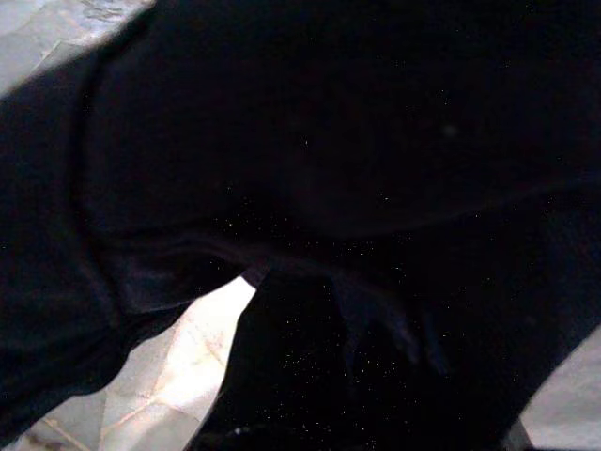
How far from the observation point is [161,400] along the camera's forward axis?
0.685 meters

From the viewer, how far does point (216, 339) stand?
74.7cm

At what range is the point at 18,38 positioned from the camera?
42.85 inches

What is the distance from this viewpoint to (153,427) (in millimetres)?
664

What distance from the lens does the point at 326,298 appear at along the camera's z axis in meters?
0.068

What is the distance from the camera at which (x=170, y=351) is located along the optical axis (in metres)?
0.723

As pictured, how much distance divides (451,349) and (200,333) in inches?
29.64

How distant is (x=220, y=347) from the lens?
741mm

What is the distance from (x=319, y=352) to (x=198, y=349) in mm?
734

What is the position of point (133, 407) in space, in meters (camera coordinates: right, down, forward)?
(-0.297, 0.329, 0.674)

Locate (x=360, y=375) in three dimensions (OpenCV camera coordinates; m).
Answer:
(0.009, 0.024, 0.061)

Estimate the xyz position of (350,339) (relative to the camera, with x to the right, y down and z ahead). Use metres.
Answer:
(0.009, 0.020, 0.066)

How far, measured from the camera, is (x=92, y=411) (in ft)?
2.177

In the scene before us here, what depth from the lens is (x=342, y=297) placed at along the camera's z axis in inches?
2.56

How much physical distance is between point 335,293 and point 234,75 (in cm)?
4.0
